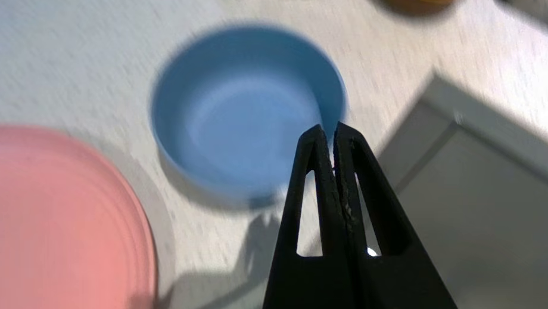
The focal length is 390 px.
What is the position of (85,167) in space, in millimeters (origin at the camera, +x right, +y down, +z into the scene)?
(-122, 8, 259)

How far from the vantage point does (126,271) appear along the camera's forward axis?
233mm

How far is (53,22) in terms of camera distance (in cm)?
33.7

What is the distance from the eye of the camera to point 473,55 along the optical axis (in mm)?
317

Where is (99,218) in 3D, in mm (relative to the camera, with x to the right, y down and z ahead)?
(-108, 40, 249)

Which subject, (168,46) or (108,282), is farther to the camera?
(168,46)

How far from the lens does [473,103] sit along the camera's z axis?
0.31 meters

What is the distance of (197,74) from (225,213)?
3.93 inches

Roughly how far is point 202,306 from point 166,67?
0.15 metres

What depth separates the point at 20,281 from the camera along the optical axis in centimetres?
24.5

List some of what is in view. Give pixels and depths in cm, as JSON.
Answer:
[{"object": "bowl", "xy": [245, 114], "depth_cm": 28.4}]

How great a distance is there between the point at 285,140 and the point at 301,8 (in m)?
0.13

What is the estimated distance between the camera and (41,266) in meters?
0.25

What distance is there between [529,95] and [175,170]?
28.8cm

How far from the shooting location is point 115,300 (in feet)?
0.75

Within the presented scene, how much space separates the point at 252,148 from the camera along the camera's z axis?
0.28 meters
